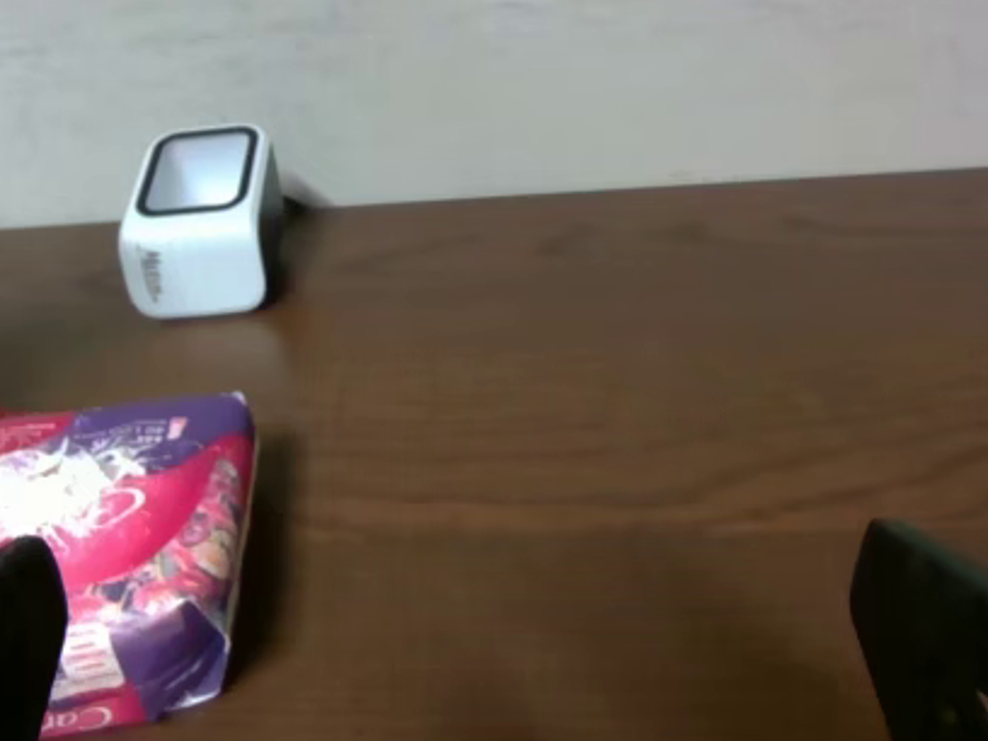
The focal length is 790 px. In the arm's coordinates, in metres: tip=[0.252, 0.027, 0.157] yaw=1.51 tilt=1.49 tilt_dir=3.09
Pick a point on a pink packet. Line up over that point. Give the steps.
Pink packet: at (119, 480)
Going straight down, the gripper lands: below the image
Gap right in the image ≈ -0.126 m
Gap up in the image ≈ 0.147 m
Image right, in the arm's axes = (cos(yaw), sin(yaw)) = (cos(1.51), sin(1.51)) = (0.061, 0.998)
Image up, in the arm's axes = (-sin(yaw), cos(yaw)) = (-0.998, 0.061)
Move = gap right · image right + gap up · image up = -0.126 · (0.061, 0.998) + 0.147 · (-0.998, 0.061) = (-0.154, -0.117) m
Goal = tip + move = (0.252, 0.027) + (-0.154, -0.117) = (0.098, -0.090) m
Distance to move = √((-0.154)² + (-0.117)²) = 0.193 m
Lined up to begin with (within 0.02 m)? 0.193 ≥ 0.02, so no
